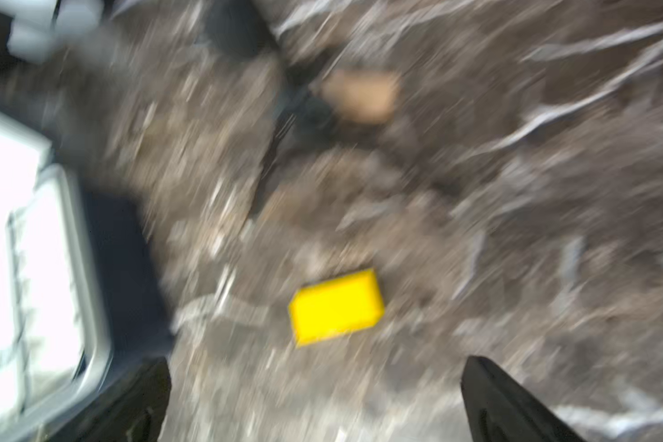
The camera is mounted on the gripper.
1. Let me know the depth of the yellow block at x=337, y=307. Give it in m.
It's roughly 0.211 m from the lens.
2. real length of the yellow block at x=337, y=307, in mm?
It's 66 mm long.
